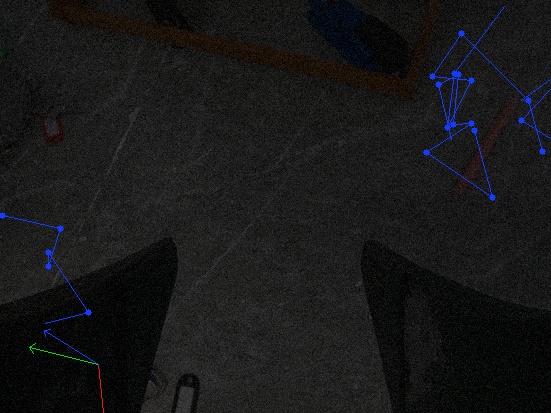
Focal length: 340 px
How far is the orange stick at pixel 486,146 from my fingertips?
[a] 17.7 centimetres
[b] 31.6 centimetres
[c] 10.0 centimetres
b
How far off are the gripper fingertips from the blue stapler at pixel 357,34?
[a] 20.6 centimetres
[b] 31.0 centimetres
b
